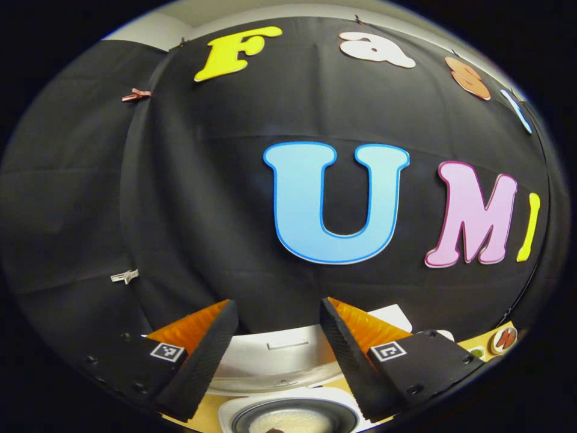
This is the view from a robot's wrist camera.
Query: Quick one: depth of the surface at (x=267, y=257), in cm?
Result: 45.6
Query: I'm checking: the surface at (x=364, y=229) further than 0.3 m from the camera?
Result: yep
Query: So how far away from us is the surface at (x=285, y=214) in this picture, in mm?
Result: 443
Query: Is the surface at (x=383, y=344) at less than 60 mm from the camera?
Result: nope
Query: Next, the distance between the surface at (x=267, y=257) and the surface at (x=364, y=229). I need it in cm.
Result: 24.0
